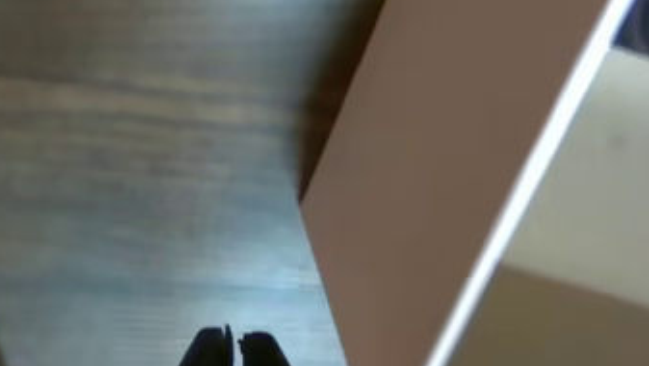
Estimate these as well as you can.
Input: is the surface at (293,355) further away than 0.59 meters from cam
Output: no
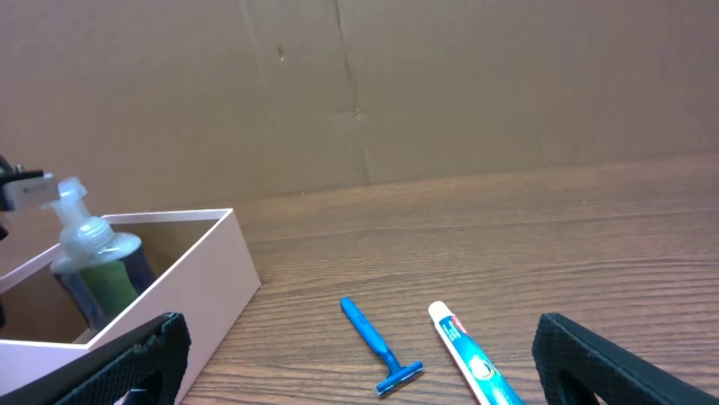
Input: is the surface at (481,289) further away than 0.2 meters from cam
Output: yes
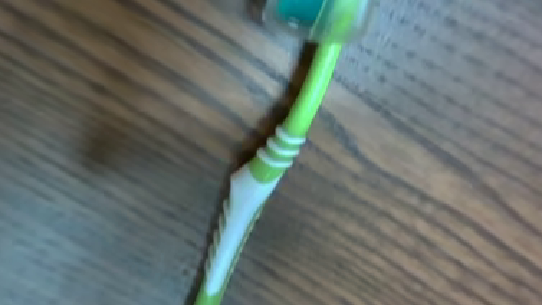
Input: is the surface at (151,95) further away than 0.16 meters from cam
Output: no
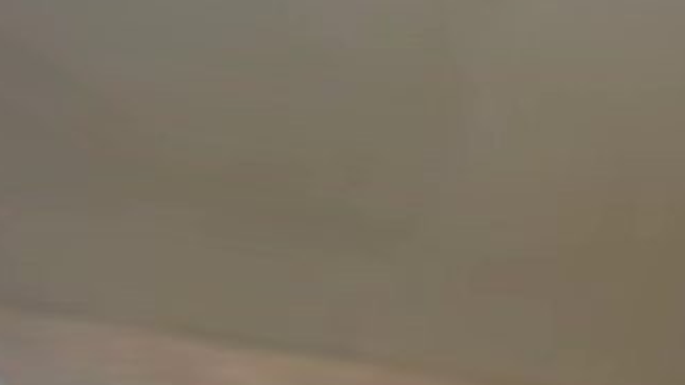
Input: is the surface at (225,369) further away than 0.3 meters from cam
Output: yes
